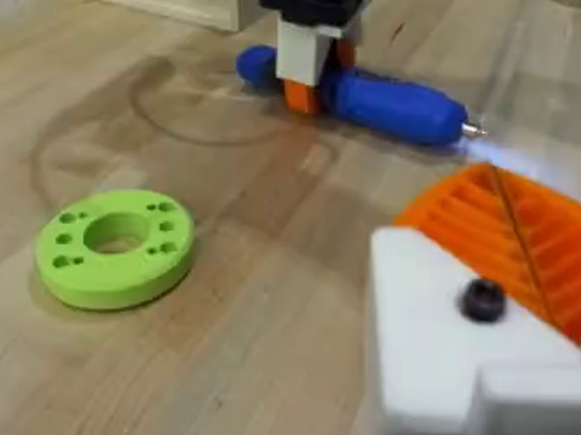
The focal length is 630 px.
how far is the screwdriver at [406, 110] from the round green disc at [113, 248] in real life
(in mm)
around 235 mm
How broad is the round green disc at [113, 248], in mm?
around 87 mm
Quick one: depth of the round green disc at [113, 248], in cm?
around 38.6 cm
